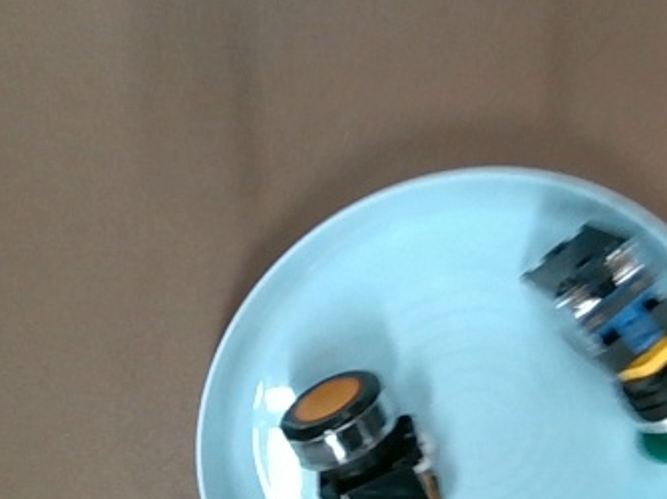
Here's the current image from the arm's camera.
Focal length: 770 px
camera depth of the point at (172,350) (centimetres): 26.2
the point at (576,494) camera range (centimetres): 27.3
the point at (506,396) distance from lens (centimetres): 26.5
